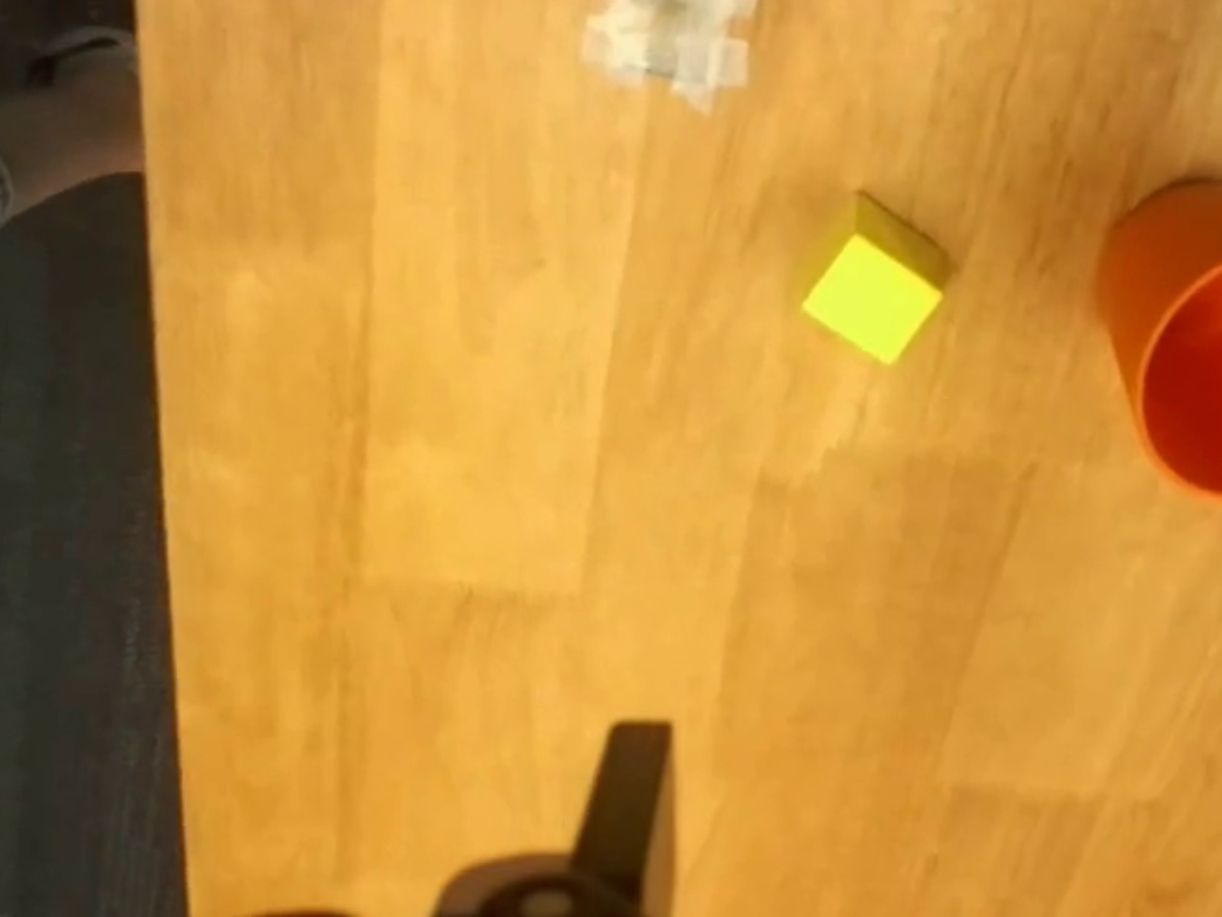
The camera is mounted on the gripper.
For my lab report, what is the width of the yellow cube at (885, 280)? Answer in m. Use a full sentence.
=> A gripper closing on the yellow cube at (885, 280) needs an opening of about 0.034 m.
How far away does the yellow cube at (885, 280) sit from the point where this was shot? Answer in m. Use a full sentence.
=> Relative to the camera, the yellow cube at (885, 280) sits at a depth of 0.407 m.
